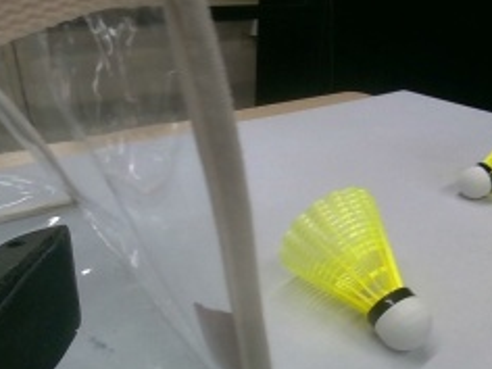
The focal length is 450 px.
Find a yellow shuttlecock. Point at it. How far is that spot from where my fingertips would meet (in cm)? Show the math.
Where the fingertips would meet: pixel (285, 243), depth ~ 11.4 cm
Yellow shuttlecock: pixel (336, 251), depth ~ 23.4 cm
Ahead = object depth - fingertip depth = 23.4 - 11.4 = 12.0 cm
Right of the fingertips ~ 3.7 cm
Down from the fingertips ~ 1.2 cm
Straight-line distance = sqrt(ahead**2 + right**2 + down**2) = sqrt(12.0**2 + 3.7**2 + 1.2**2) = 12.6 cm
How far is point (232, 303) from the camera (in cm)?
14.8
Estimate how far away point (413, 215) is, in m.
0.346
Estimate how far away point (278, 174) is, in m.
0.404
